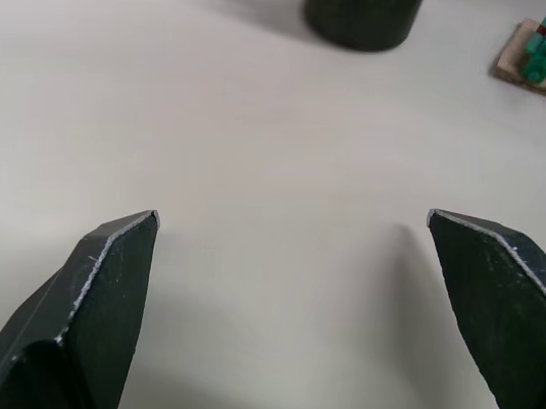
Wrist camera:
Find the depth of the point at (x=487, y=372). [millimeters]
76 millimeters.
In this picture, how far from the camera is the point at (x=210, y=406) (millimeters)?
85 millimeters.
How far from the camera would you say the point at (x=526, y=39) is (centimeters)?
17.6 centimeters.
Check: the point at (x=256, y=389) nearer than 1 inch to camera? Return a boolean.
False
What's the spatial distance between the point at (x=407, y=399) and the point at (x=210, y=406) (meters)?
0.043 meters.
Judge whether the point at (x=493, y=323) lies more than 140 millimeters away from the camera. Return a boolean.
False
